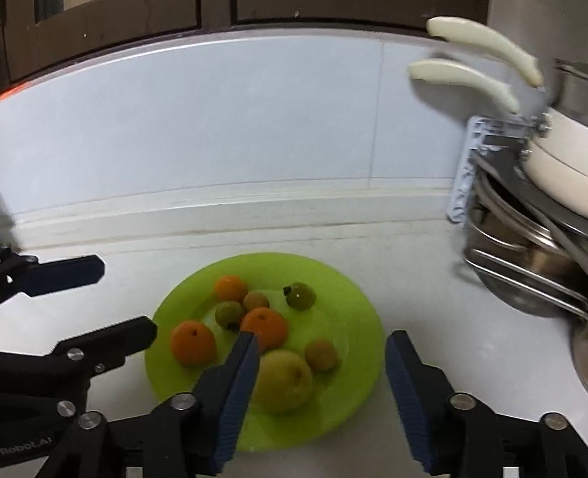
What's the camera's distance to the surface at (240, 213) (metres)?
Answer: About 0.432 metres.
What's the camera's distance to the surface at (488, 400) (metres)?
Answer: About 0.235 metres.
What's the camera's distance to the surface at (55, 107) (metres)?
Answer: About 0.324 metres.
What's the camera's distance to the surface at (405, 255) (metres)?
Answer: About 0.400 metres.
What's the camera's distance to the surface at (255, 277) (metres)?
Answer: About 0.358 metres.
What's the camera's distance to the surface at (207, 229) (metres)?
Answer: About 0.441 metres.
